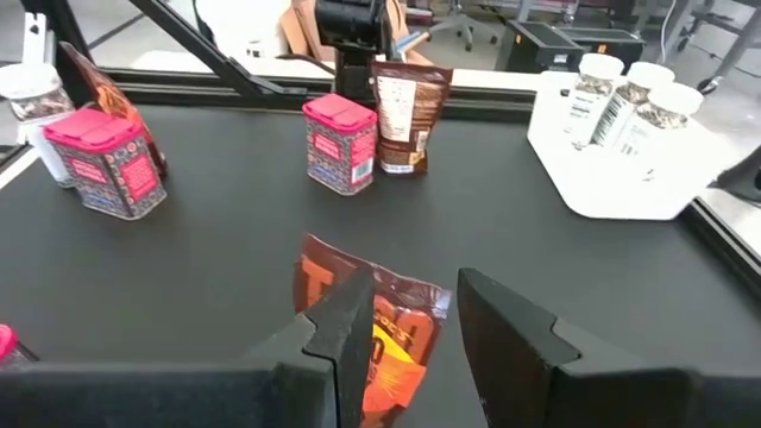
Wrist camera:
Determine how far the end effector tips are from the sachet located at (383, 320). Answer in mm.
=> 81
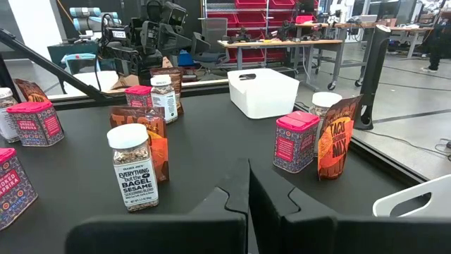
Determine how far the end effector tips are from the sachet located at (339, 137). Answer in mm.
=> 274
